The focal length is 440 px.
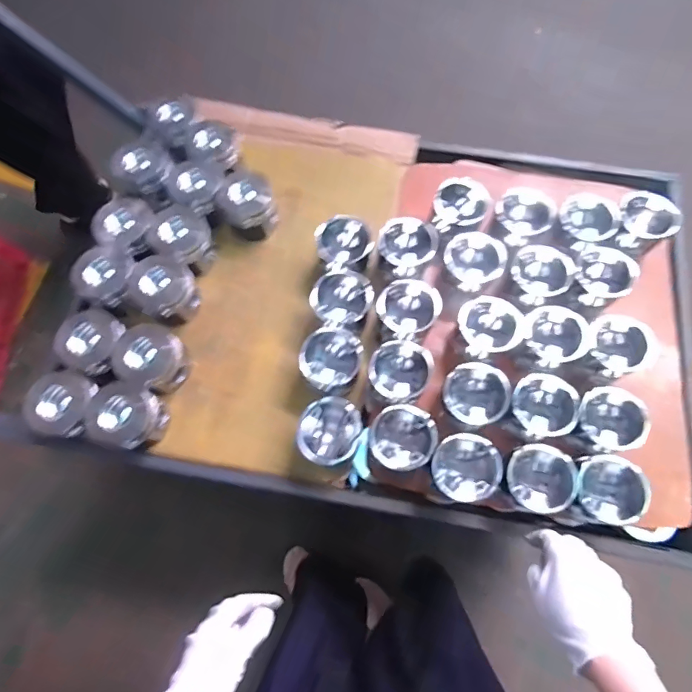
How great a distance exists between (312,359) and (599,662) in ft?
1.624

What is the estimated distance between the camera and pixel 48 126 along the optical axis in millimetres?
1204

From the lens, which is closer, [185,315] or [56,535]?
[185,315]

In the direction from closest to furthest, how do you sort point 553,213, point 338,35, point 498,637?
point 553,213
point 498,637
point 338,35

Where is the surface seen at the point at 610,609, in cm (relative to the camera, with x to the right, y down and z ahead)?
(24.8, 24.7, 41.6)

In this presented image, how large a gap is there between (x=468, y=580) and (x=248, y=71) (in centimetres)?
218.5

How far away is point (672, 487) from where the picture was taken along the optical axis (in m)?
0.706

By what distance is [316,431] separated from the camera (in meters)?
0.692

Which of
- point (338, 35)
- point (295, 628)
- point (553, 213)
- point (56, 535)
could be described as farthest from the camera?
point (338, 35)

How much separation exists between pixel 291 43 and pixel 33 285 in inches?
58.52

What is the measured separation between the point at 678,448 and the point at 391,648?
548 millimetres

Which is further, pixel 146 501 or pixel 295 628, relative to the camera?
pixel 146 501

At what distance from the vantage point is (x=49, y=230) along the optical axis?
1537 millimetres

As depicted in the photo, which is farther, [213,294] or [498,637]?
[498,637]

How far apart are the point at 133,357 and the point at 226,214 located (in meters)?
0.297

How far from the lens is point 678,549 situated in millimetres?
678

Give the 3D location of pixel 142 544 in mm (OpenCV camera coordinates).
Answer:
(-687, 671, 1502)

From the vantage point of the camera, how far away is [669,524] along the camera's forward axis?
2.265 ft

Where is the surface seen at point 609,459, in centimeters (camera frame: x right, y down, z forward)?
(38.4, 16.4, 64.6)

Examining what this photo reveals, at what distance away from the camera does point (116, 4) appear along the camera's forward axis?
1.456m

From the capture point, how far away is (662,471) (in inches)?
28.46

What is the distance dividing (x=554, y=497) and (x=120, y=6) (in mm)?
1896

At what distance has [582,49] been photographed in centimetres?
218.1
